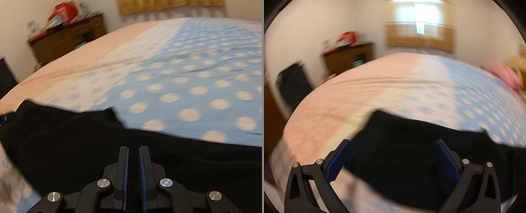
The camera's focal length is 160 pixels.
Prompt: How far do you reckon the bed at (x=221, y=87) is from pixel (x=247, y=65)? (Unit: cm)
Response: 14.2 centimetres.

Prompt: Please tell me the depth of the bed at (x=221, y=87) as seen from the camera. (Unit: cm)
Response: 26.2 centimetres.

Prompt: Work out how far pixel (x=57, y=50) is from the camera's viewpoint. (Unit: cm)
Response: 172.0 centimetres.

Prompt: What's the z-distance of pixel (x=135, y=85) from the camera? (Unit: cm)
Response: 33.3 centimetres.

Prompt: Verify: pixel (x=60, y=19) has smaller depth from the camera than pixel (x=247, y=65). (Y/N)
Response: N.

